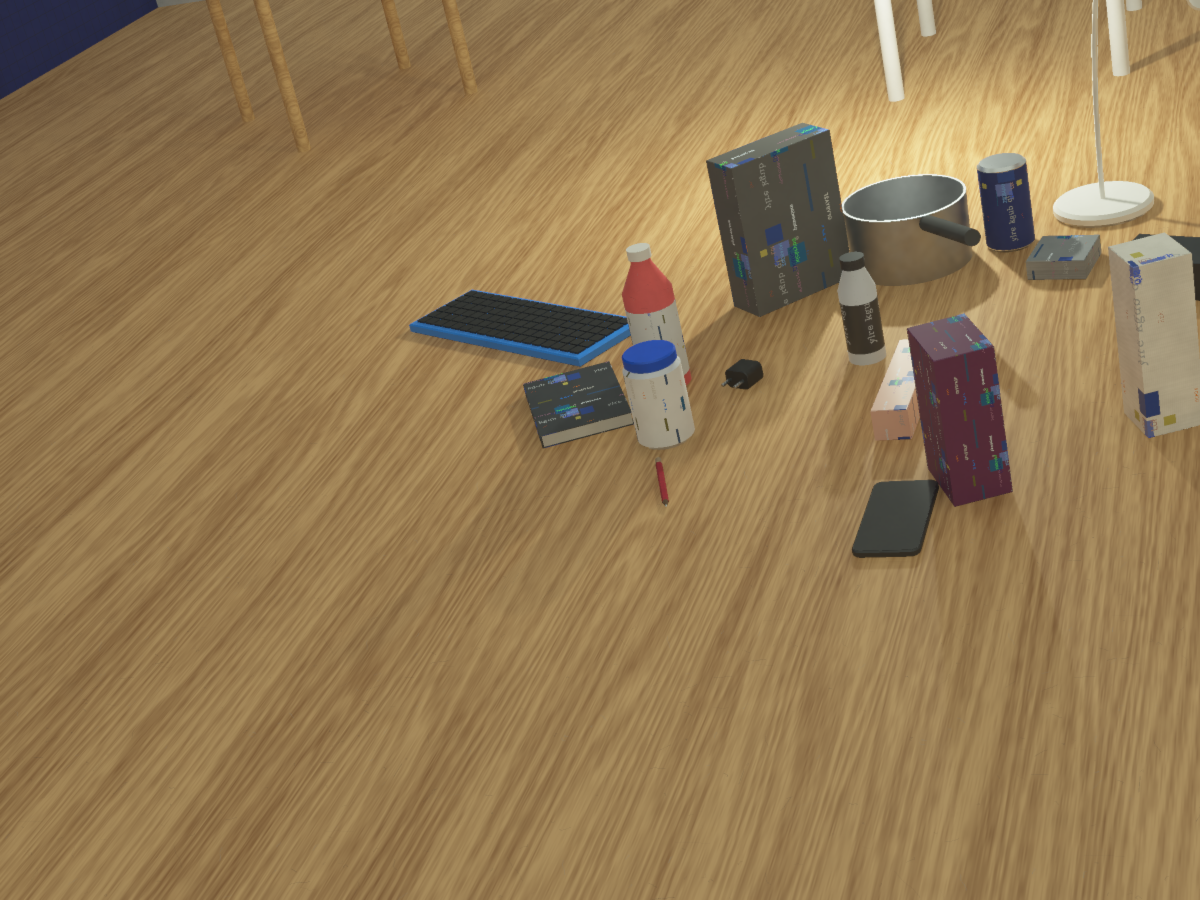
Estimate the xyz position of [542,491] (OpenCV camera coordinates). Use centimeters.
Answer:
(-6.8, 4.9, 221.1)

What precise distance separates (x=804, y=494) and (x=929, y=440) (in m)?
0.152

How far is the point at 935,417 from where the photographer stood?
1957mm

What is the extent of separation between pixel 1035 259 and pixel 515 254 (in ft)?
2.878

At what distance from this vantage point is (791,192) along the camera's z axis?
2.499 m

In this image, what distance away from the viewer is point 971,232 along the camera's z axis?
7.613ft

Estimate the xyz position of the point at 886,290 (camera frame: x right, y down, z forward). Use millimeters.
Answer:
(387, -215, 2525)

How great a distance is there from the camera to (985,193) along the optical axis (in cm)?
252.7

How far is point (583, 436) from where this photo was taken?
7.606 ft

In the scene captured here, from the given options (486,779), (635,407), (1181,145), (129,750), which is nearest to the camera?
(486,779)

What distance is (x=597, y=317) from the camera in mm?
2613

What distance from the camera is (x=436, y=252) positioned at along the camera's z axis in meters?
3.053

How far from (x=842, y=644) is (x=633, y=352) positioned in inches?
22.02

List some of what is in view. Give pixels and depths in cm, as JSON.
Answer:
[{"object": "box", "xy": [896, 399], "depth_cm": 214.1}, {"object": "charger", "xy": [743, 374], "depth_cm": 233.0}]

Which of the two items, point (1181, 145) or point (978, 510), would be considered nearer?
point (978, 510)

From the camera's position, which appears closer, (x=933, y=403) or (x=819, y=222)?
(x=933, y=403)

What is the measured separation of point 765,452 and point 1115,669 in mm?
610

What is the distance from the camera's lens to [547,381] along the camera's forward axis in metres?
2.451
